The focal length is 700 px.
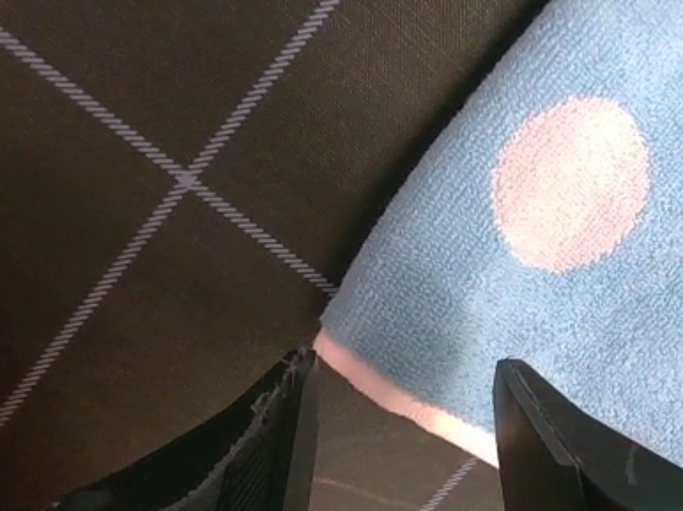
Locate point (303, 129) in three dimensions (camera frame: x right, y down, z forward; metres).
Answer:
(-0.009, -0.030, 0.171)

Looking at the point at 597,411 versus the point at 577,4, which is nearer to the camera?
the point at 577,4

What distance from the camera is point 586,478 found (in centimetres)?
7.4

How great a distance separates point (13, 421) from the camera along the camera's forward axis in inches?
7.36

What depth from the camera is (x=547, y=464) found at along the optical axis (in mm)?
85

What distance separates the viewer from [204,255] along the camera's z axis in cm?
17.8

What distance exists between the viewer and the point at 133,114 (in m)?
0.17

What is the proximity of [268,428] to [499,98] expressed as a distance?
97mm

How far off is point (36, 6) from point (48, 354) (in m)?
0.08

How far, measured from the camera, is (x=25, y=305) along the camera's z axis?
0.18m

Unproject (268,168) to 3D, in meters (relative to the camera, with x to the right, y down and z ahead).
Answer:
(-0.017, -0.021, 0.173)

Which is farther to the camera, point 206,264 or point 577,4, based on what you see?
point 206,264

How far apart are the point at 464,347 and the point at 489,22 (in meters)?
0.08

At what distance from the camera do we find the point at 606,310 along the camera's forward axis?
0.18 meters

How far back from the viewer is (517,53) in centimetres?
15.9

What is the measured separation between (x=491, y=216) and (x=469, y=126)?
0.86 inches

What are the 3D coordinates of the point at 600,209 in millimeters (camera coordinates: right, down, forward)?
(65, -12, 169)

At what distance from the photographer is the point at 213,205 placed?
17.5cm

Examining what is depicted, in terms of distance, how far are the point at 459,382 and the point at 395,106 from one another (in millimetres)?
70

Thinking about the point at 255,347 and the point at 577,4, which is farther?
the point at 255,347
